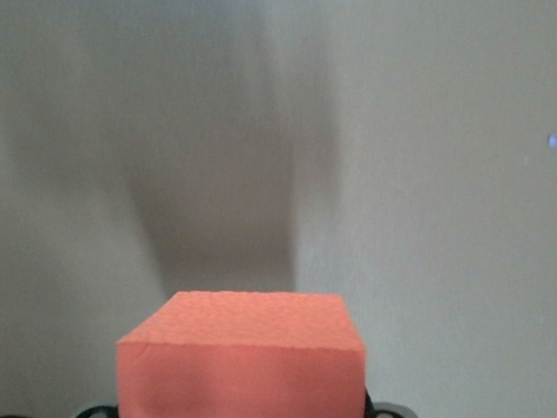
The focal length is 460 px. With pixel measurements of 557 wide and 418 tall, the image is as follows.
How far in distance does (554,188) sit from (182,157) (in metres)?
0.179

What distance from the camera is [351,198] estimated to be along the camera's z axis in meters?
0.217

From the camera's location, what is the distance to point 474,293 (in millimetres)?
231

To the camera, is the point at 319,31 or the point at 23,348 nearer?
the point at 319,31

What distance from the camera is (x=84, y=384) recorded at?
9.07 inches

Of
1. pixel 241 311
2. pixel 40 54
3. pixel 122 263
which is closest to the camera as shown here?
pixel 241 311

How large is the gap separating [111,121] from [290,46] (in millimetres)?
85

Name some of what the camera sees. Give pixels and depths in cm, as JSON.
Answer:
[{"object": "orange block", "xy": [237, 391], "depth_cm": 10.4}]

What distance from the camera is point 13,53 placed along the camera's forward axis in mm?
194

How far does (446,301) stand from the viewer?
0.760 feet

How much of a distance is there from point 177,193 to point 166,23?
7.3 centimetres

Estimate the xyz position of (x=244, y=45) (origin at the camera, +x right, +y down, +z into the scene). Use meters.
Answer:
(-0.015, -0.071, 0.199)

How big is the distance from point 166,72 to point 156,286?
0.099m

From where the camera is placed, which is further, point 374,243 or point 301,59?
point 374,243

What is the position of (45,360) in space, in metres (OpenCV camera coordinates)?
(-0.116, 0.076, 0.226)

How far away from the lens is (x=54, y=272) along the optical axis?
217 millimetres

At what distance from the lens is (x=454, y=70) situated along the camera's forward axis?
20.6 cm

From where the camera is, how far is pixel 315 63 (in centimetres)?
20.2
